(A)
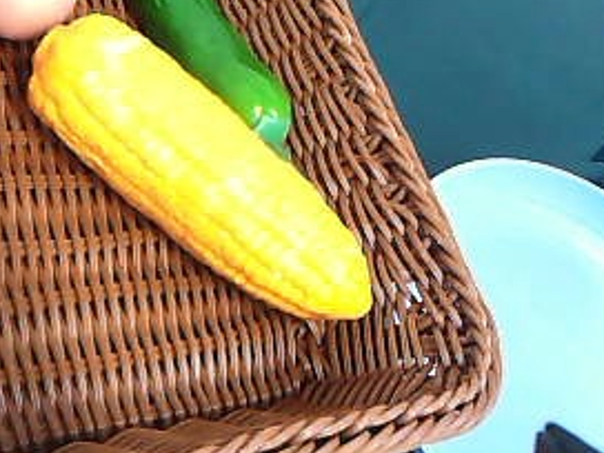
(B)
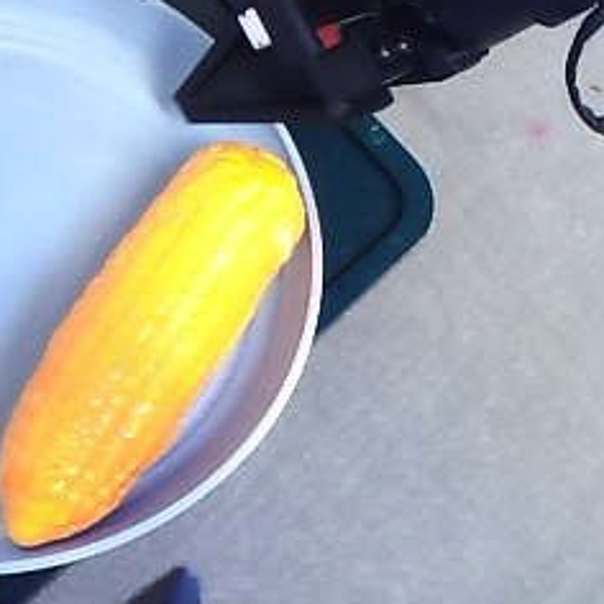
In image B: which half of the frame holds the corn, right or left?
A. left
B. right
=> A
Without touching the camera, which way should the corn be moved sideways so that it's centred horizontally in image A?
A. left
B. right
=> B
